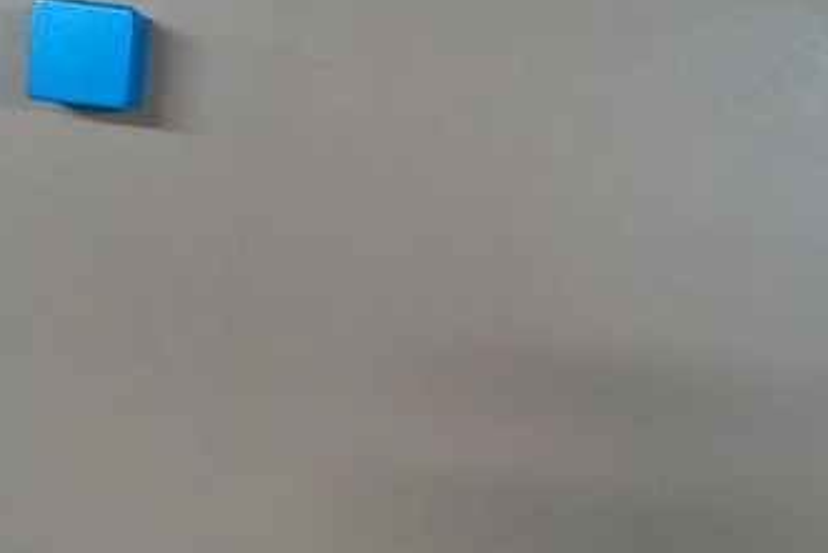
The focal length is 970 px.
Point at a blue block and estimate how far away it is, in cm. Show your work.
Pixel: (88, 46)
Edges: (31, 48), (142, 60)
Size in pixels = √((142 - 31)² + (60 - 48)²) = 112 px
True size ≈ 5.3 cm
Distance from the camera = focal length × true size / size in pixels = 970 × 5.3 / 112 = 45.9 cm
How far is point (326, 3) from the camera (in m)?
0.511
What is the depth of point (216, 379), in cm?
55.1
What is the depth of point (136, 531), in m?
0.569
